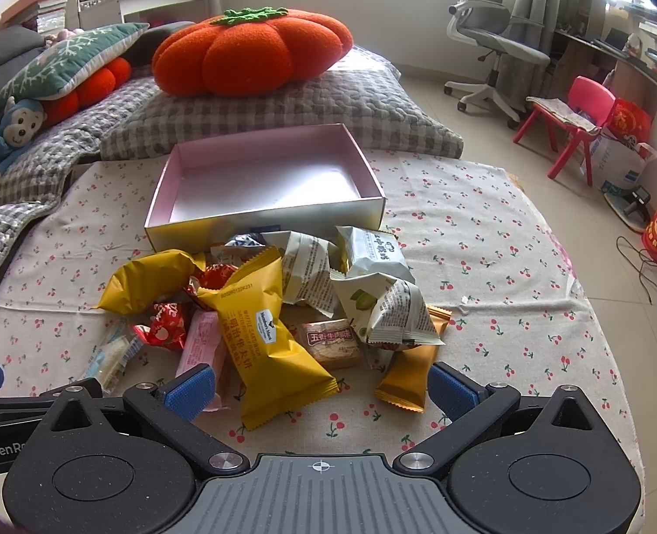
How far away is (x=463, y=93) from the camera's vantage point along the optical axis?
1697mm

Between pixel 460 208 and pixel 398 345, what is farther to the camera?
pixel 460 208

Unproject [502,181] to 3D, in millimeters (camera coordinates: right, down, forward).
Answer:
(285, -143, 469)

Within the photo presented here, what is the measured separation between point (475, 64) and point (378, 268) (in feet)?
7.709

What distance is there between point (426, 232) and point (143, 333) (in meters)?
0.308

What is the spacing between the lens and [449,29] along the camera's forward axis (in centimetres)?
134.0

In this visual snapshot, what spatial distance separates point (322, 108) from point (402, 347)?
0.397 meters

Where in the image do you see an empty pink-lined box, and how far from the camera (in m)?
(265, 178), 0.423 m

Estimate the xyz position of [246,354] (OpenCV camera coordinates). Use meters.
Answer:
(-0.053, 0.057, 0.202)

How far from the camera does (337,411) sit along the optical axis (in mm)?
224

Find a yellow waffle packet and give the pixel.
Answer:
(265,330)

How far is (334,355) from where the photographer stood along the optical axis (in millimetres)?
235

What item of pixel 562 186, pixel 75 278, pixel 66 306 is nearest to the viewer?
pixel 66 306

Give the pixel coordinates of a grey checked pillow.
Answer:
(287, 104)

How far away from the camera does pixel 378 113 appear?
476 millimetres

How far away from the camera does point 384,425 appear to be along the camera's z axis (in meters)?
0.217

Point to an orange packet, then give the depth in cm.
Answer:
[409, 370], 23.7 cm

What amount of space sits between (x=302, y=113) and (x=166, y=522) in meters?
0.519

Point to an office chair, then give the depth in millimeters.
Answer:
[496, 47], 1217 millimeters

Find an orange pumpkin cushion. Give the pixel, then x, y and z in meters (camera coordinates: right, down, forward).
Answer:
[252,47], at (-0.109, -0.325, 0.391)

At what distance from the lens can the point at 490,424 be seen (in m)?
0.065

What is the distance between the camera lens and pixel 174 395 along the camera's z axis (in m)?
0.089

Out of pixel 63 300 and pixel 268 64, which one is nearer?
pixel 63 300
